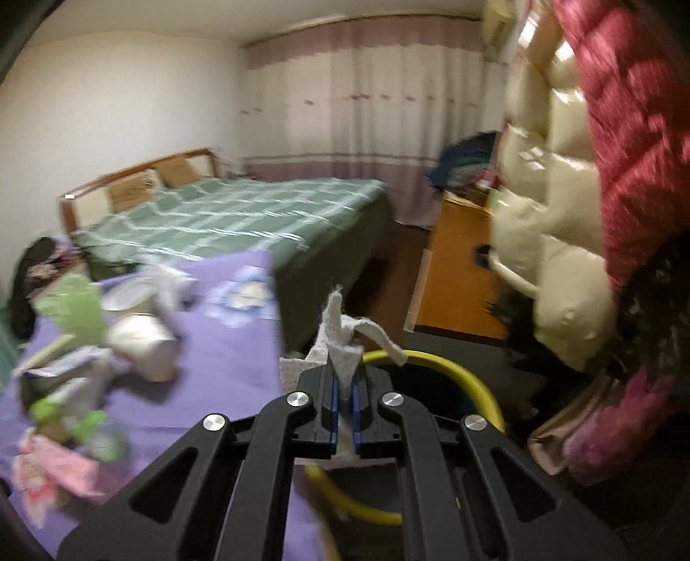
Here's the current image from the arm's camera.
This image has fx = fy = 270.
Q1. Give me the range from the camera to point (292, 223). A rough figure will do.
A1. About 4 ft.

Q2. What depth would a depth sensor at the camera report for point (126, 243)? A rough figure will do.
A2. It's about 4 ft away.

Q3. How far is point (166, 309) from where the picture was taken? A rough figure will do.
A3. Around 1 ft.

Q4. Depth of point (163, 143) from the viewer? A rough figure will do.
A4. About 7 ft.

